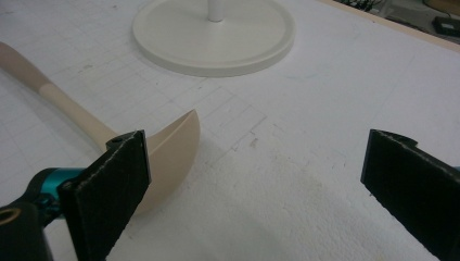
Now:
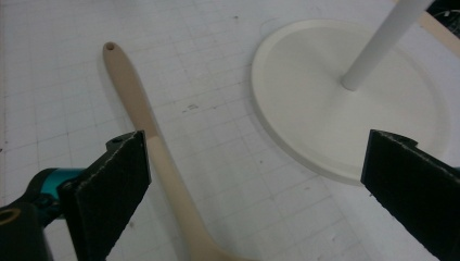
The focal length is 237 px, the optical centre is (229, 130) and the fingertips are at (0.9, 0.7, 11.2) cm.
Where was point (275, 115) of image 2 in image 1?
[159, 49]
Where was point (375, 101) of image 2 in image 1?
[238, 23]
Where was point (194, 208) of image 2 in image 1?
[103, 125]
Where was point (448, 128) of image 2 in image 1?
[293, 27]
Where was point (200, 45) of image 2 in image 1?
[85, 29]
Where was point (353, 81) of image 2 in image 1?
[214, 13]
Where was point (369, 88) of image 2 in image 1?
[231, 16]
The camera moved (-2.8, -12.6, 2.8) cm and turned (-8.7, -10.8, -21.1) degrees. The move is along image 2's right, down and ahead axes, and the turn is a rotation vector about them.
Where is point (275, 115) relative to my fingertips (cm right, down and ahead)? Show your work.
Match in image 1: (159, 49)
Lens distortion: small
With the camera's turn undone = (159, 49) rotated by (8.7, 10.8, 21.1) degrees = (243, -3)
Parallax in y = -3 - 115 = -118 px
Pixels from centre = -3 - 130 = -133 px
Depth = (focal length · move down - pixels from centre · move ahead) / parallax = (237 · (-12.6) - (-133) · 2.8) / (-118) = (-2986.2 - (-372.4)) / (-118) = -2613.8 / (-118) = 22.2 cm
Right of the camera = (x - centre x) · depth / focal length = (275 - 229) · 22.2 / 237 = 4.3 cm
Down from the camera = (y - centre y) · depth / focal length = (115 - 130) · 22.2 / 237 = -1.4 cm
Offset = (right, down, depth) - fingertips = (4.3, -1.4, 22.2) - (0.9, 0.7, 11.2) = (3.4, -2.1, 11.0) cm
Between the fingers? no
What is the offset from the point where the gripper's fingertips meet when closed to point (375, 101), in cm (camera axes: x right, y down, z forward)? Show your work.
Match in image 1: (238, 23)
Lens distortion: small
With the camera's turn undone = (238, 23) rotated by (8.7, 10.8, 21.1) degrees = (336, -8)
Parallax in y = -8 - 101 = -109 px
Pixels from centre = -8 - 130 = -138 px
Depth = (focal length · move down - pixels from centre · move ahead) / parallax = (237 · (-12.6) - (-138) · 2.8) / (-109) = (-2986.2 - (-386.4)) / (-109) = -2599.8 / (-109) = 23.9 cm
Right of the camera ≈ 14.9 cm
Down from the camera ≈ -2.9 cm
Offset = (right, down, depth) - fingertips = (14.9, -2.9, 23.9) - (0.9, 0.7, 11.2) = (14.0, -3.6, 12.7) cm
Between the fingers? no
